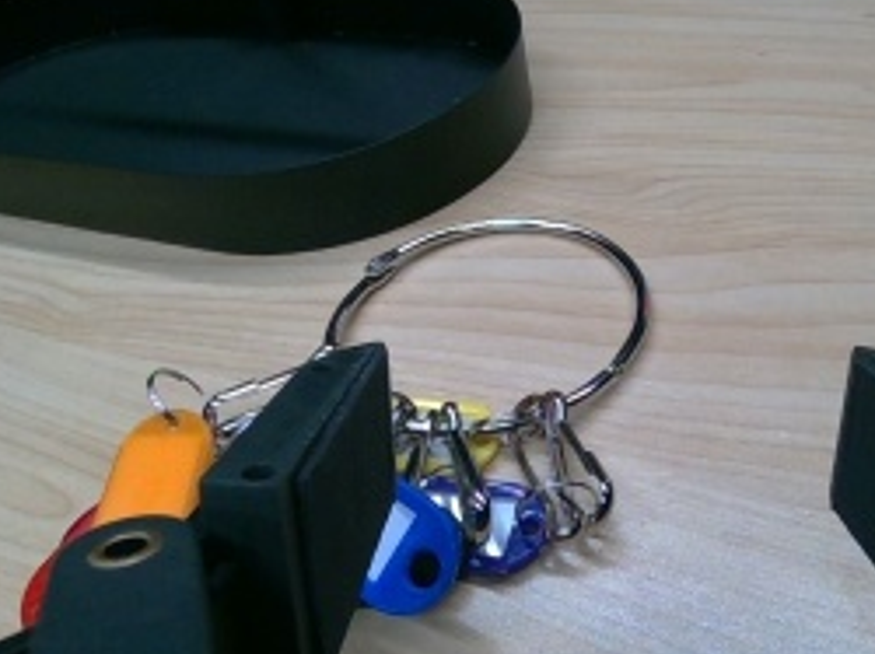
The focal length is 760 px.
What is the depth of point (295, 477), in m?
0.07
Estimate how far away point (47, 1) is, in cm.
37.0
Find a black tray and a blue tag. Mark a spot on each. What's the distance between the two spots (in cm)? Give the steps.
Black tray: at (159, 103), depth ≈ 32.8 cm
Blue tag: at (414, 557), depth ≈ 13.7 cm
Difference in the image plane ≈ 20.9 cm
Depth difference = 32.8 - 13.7 = 19.1 cm
Straight-line distance = √(difference in the image plane² + depth difference²) = √(20.9² + 19.1²) = 28.3 cm
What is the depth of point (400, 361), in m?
0.20
